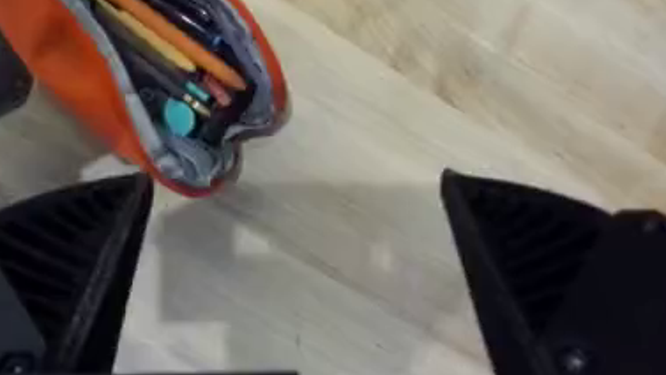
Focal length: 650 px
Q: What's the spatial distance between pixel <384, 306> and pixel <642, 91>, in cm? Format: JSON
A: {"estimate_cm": 23.2}
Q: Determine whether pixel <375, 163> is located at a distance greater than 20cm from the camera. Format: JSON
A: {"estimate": true}
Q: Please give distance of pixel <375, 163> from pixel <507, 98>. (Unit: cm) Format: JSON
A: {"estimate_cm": 10.1}
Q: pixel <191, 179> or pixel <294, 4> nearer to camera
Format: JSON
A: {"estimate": "pixel <191, 179>"}
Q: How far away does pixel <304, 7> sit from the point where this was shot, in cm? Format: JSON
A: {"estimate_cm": 41.3}
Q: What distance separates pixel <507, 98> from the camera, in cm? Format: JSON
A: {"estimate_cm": 43.9}
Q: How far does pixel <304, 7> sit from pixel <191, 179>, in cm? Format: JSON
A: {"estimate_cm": 15.0}
